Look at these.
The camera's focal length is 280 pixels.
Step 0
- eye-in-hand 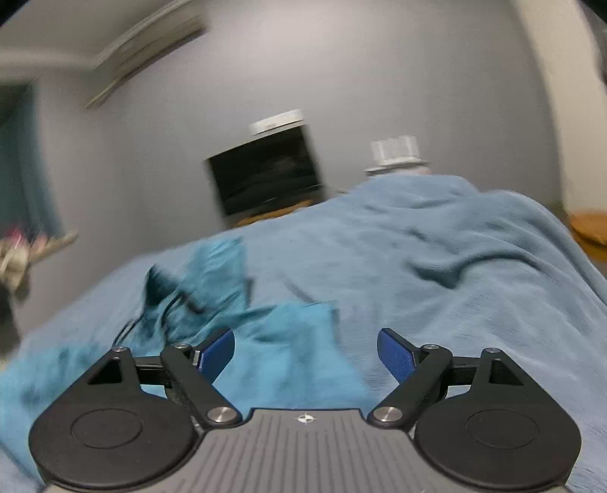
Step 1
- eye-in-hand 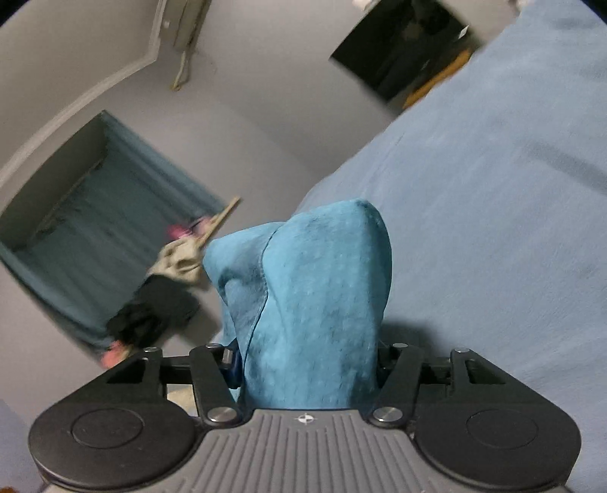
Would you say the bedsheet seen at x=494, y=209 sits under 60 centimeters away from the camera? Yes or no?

Yes.

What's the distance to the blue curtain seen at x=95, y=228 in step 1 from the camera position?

About 180 centimeters from the camera.

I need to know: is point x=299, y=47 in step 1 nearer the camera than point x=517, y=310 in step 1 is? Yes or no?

No.

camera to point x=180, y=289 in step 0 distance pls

Its depth is about 58 centimeters.

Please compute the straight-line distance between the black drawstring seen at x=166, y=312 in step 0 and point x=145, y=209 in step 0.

approx 239 centimeters

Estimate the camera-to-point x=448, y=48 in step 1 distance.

Looks like 112 centimeters.

